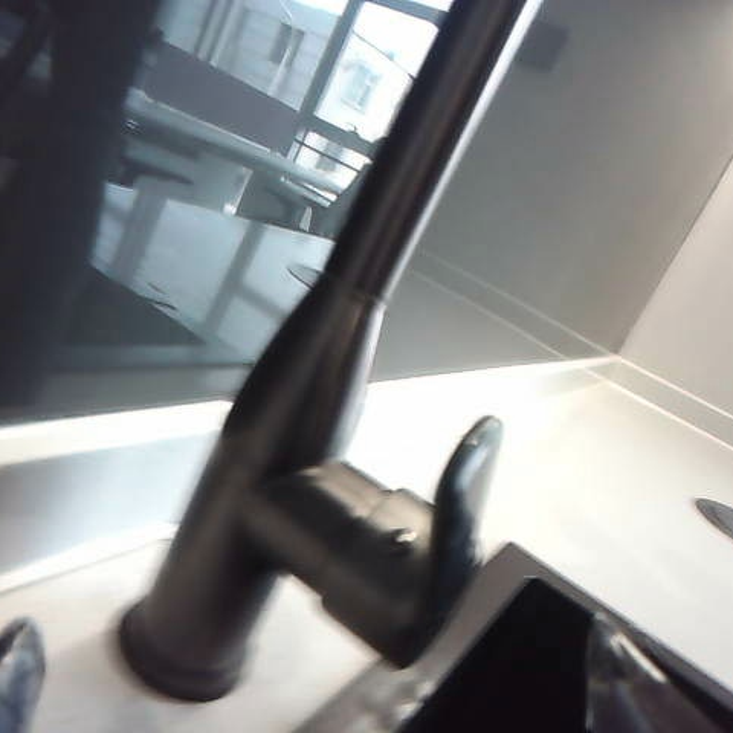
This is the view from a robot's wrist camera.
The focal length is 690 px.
Side of the faucet seen at 278,507 with respect to the end effector: left or right?
=> Left
Along the approach vector, what's the offset from the TCP to the faucet seen at 278,507?
=> Approx. 9.8cm
